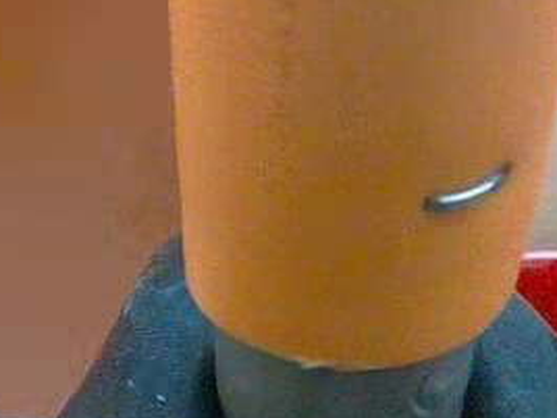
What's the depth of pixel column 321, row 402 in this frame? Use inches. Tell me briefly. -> Pixel column 321, row 402 has a depth from the camera of 2.4 inches.
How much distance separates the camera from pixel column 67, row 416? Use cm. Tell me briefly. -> Measured from the camera, pixel column 67, row 416 is 6.5 centimeters away.
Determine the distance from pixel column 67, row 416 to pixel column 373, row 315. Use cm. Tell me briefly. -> The real-world distance between pixel column 67, row 416 and pixel column 373, row 315 is approximately 2.6 centimeters.
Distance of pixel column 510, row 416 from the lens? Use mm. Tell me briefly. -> Pixel column 510, row 416 sits 65 millimeters from the camera.
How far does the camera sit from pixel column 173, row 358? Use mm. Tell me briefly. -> The estimated depth of pixel column 173, row 358 from the camera is 67 millimeters.
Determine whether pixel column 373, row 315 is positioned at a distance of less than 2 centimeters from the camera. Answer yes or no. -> No.
